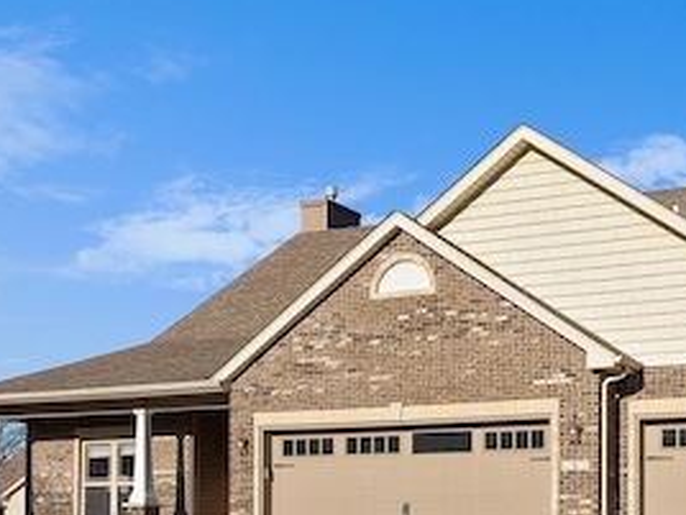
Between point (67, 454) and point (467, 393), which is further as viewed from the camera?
point (67, 454)

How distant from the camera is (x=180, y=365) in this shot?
24.6 m

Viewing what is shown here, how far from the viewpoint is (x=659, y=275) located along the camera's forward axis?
19.5 m

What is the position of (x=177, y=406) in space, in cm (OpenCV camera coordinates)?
(-319, 293, 2365)

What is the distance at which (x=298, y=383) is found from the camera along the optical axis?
21.6 m

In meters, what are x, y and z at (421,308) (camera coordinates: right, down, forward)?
(1.35, 0.89, 20.47)

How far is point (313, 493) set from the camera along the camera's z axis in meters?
21.3

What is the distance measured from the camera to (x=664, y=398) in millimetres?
18631

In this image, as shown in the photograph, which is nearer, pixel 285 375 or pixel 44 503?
pixel 285 375

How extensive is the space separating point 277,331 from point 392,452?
3145mm

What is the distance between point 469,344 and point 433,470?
228 cm

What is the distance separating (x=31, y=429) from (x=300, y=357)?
795cm

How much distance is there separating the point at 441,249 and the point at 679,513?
19.8ft

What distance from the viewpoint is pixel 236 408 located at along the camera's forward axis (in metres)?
22.2

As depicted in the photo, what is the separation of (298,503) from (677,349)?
7446 mm

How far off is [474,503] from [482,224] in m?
5.36

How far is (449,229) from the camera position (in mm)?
22408

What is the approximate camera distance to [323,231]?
31504 mm

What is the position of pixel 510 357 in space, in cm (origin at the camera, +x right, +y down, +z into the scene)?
(279, 166, 1950)

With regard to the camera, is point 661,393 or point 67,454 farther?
point 67,454

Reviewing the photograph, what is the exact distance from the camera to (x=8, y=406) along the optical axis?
25.8m
